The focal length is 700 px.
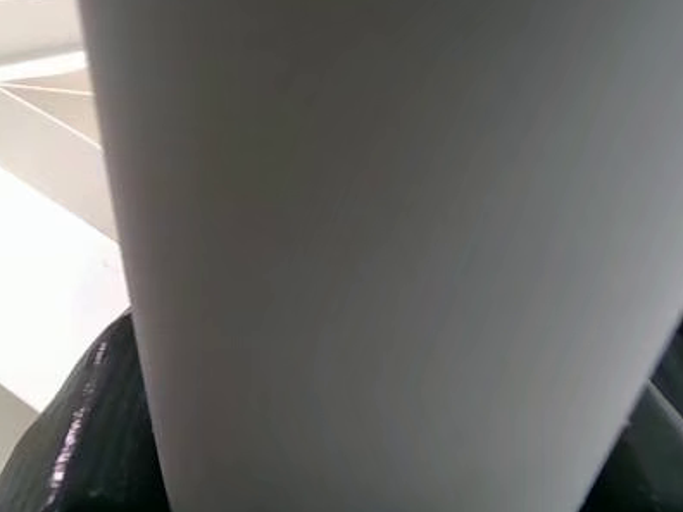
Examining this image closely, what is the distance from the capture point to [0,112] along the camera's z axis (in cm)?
27.4

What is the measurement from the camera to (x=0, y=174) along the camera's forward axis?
0.276 m

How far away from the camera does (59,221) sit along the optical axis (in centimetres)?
26.5

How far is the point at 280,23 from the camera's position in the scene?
4.2 centimetres

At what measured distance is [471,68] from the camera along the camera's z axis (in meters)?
0.042

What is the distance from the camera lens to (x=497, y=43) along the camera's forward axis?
42 mm

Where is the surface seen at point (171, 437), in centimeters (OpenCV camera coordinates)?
(-1.4, 1.5, 5.7)

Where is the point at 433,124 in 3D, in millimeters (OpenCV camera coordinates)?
(6, -8, 44)

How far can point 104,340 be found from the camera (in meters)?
0.071

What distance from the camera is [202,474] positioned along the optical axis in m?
0.056

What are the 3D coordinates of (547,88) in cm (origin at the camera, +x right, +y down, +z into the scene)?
(1.2, -1.0, 4.3)

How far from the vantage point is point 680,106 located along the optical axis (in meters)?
0.045
